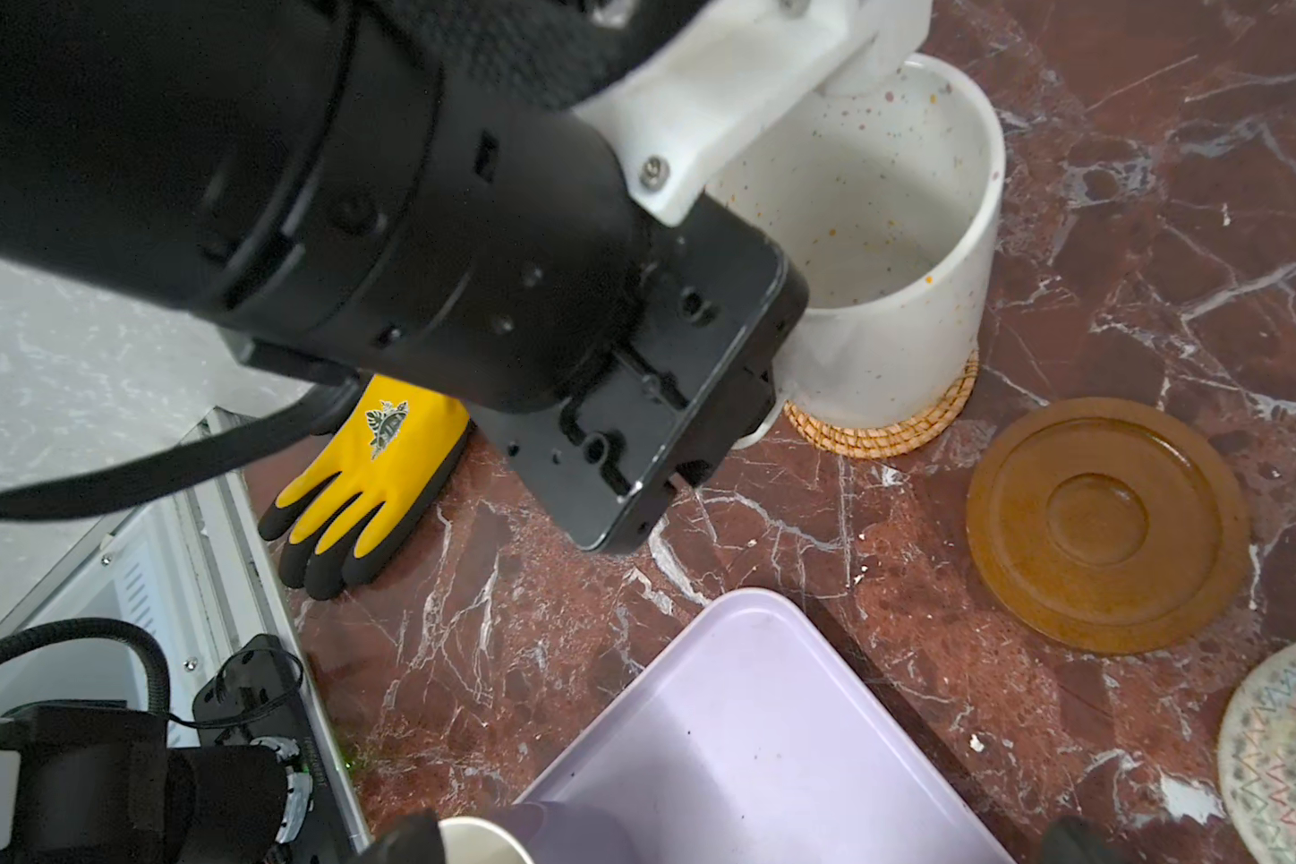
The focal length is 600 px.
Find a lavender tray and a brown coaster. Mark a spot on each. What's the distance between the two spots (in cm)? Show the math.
Lavender tray: pixel (792, 818), depth ≈ 27.7 cm
Brown coaster: pixel (1108, 517), depth ≈ 27.0 cm
Difference in the image plane ≈ 19.1 cm
Depth difference = 27.7 − 27.0 = 0.7 cm
Total distance = √(difference in the image plane² + depth difference²) = √(19.1² + 0.7²) = 19.1 cm
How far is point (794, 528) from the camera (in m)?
0.321
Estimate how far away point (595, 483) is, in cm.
11.6
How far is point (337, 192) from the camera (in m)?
0.072
